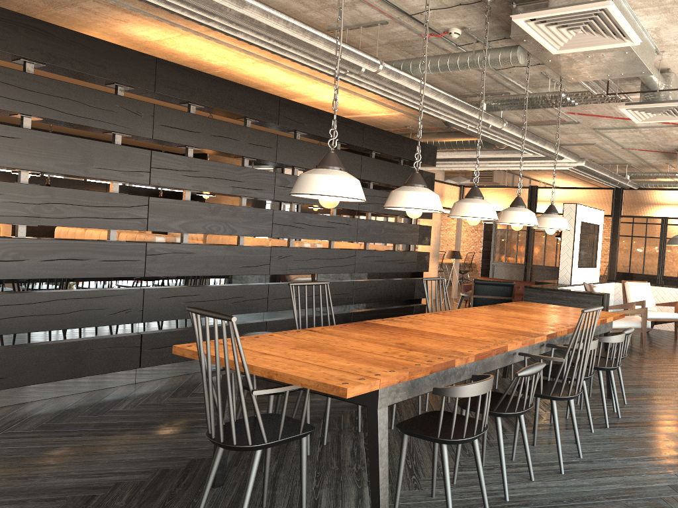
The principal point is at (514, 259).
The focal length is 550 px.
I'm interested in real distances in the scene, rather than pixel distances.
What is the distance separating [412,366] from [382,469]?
1.53 feet

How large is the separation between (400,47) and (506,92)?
5.05 ft

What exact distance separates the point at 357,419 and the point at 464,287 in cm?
770

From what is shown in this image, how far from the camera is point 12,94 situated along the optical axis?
12.4ft

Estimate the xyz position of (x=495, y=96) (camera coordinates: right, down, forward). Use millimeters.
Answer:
(-195, -1706, 5773)

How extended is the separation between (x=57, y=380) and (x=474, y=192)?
3439 mm

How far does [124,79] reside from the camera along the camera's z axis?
4373mm

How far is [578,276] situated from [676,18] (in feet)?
17.7

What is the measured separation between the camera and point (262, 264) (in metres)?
5.61

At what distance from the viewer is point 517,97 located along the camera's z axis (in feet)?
18.5

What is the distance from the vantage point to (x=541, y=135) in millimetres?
8497

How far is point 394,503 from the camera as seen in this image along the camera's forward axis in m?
2.70

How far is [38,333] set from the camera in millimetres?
4048

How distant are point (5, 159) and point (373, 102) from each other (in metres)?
3.97

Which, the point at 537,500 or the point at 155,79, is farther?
the point at 155,79

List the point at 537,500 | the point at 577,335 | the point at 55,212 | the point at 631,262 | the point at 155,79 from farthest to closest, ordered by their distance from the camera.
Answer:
the point at 631,262, the point at 155,79, the point at 55,212, the point at 577,335, the point at 537,500

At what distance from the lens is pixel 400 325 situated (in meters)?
3.73

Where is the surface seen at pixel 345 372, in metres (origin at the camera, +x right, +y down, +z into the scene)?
(-0.73, 0.49, 2.38)

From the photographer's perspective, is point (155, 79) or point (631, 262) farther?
point (631, 262)

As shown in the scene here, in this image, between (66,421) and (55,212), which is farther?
(55,212)

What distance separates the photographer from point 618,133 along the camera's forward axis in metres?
7.94

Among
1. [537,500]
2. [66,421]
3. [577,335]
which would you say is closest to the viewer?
[537,500]

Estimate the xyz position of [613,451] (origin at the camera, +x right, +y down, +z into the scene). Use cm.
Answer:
(70, 134, 384)
